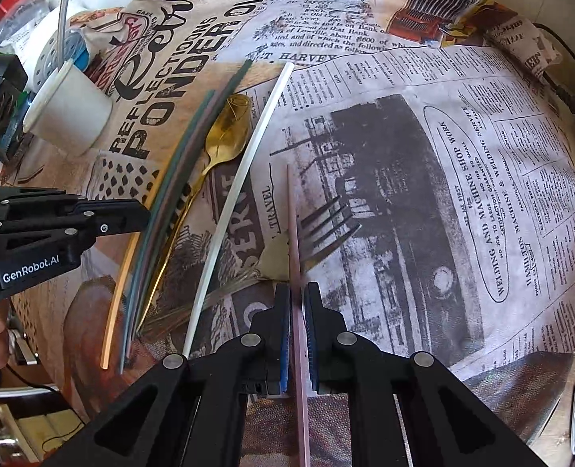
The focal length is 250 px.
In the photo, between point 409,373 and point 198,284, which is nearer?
point 409,373

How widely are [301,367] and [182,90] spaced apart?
0.765 feet

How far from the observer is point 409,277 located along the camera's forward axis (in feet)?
0.381

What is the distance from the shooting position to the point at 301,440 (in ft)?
0.343

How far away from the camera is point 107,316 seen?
0.493ft

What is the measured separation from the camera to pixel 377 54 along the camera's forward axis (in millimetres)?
151

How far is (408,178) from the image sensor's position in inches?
4.91

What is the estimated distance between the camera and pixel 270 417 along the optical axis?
0.374 ft

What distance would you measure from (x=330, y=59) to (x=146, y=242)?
193mm

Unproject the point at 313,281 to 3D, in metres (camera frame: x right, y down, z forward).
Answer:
(0.013, 0.025, 0.126)

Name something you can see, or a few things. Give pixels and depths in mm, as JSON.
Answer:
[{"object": "brown chopstick", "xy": [293, 222], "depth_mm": 130}, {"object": "fork", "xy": [323, 230], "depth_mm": 130}]

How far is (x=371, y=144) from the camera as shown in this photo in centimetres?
13.3

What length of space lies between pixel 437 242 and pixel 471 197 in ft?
0.123

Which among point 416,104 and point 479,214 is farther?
point 416,104

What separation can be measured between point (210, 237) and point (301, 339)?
0.256ft

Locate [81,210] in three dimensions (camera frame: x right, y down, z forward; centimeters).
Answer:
(-12.5, -1.3, 11.1)

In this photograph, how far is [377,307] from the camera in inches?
4.59

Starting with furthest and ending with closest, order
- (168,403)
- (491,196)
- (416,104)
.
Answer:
1. (416,104)
2. (491,196)
3. (168,403)
